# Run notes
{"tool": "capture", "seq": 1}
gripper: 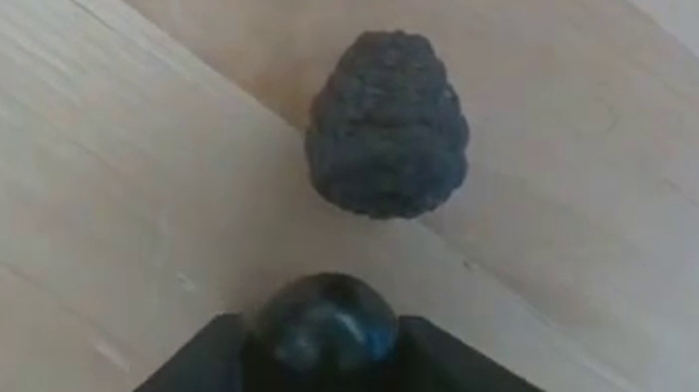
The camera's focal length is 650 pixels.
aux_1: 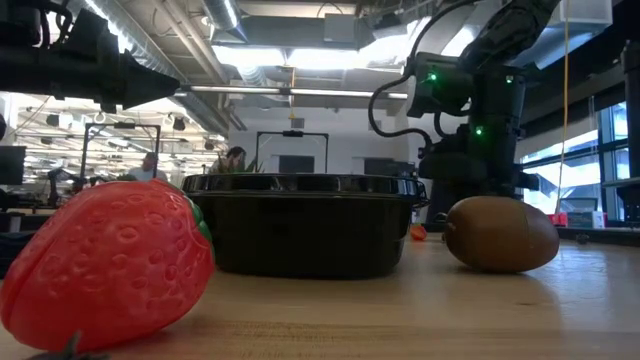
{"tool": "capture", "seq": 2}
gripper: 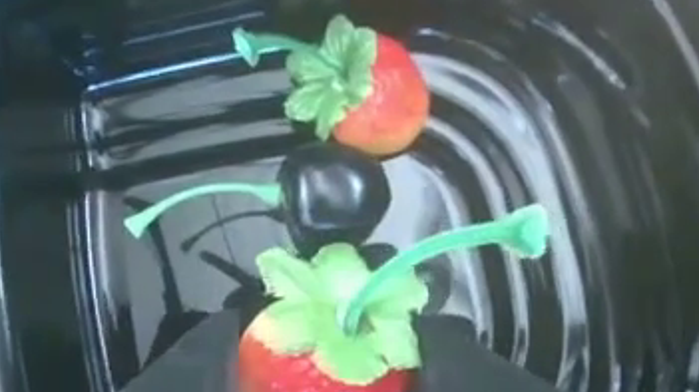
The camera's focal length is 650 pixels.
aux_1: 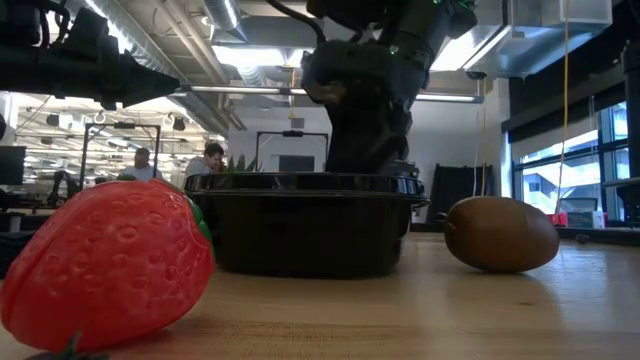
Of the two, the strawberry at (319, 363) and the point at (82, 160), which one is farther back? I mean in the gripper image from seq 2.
The point at (82, 160).
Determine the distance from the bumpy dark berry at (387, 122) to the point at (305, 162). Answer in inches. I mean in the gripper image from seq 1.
~0.7 inches.
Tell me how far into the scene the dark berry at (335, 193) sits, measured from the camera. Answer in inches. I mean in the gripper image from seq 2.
~5.5 inches.
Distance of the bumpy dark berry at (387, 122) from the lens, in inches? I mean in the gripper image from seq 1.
~3.5 inches.
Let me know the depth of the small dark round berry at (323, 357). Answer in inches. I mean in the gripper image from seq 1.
~3.7 inches.
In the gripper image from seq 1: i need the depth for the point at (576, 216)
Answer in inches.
~4.3 inches.
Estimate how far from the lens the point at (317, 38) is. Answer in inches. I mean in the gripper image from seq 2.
~5.8 inches.
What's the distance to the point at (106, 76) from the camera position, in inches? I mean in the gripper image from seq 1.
~3.8 inches.
